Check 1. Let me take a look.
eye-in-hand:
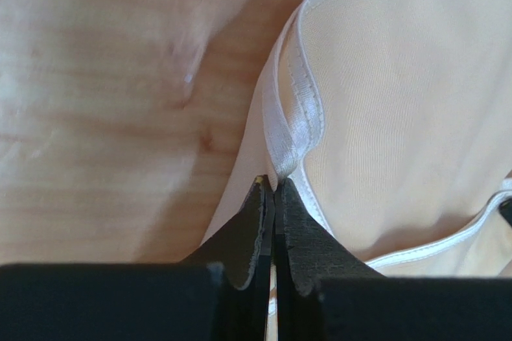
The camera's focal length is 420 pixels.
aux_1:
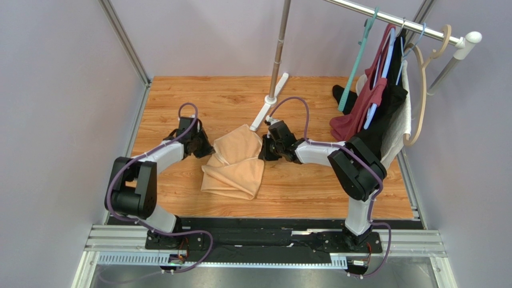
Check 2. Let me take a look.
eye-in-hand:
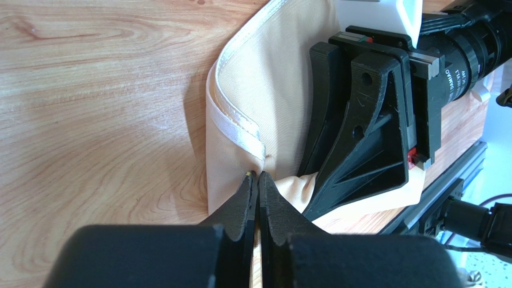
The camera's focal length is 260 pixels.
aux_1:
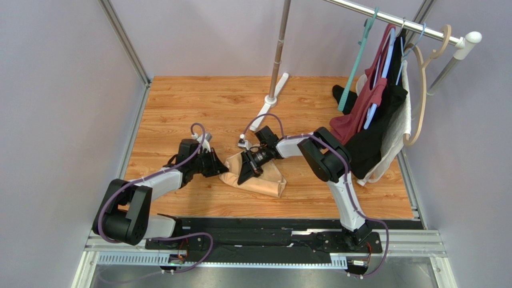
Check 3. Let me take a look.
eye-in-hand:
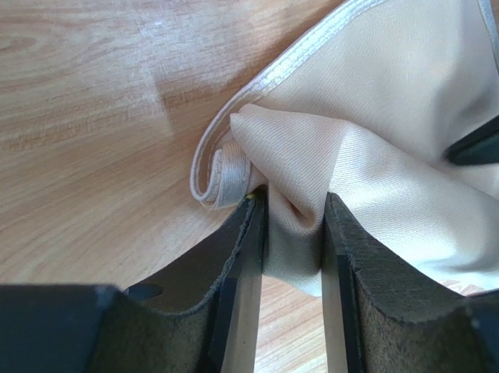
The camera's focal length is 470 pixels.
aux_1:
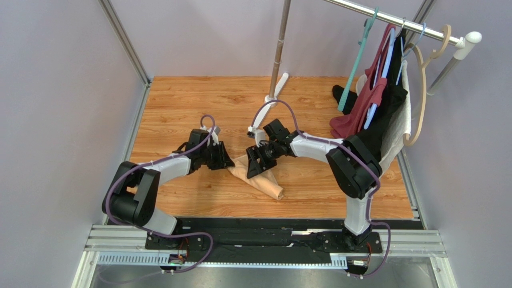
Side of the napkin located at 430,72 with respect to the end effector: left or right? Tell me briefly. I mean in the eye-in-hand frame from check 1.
Easy: right.
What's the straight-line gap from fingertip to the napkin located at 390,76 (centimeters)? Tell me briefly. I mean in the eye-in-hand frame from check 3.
roughly 7.4 centimeters
